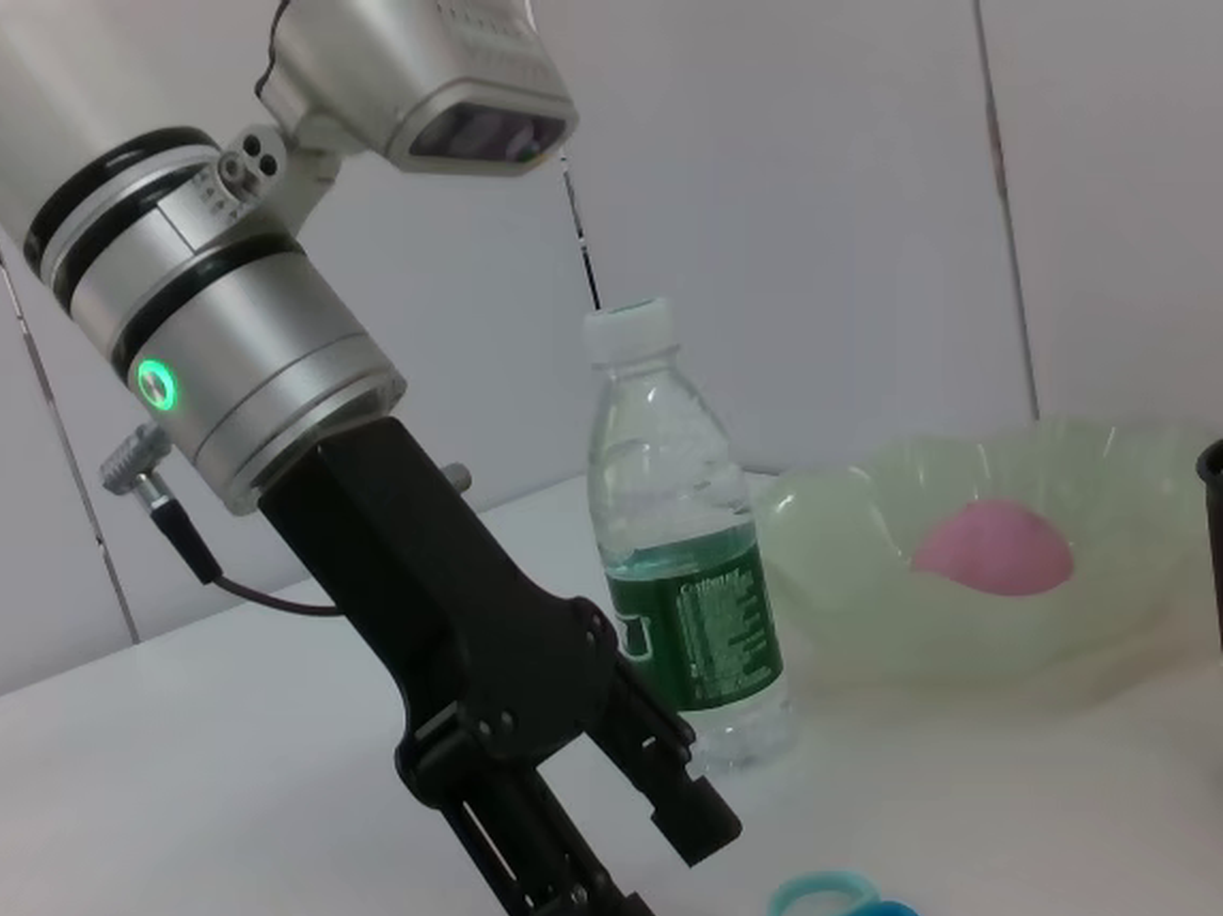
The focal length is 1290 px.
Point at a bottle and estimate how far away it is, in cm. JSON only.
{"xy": [671, 507], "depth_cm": 46.5}
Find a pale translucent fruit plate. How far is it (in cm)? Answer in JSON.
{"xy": [842, 532], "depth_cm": 64.2}
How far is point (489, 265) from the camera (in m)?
0.953
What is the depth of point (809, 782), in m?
0.469
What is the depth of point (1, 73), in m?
0.304
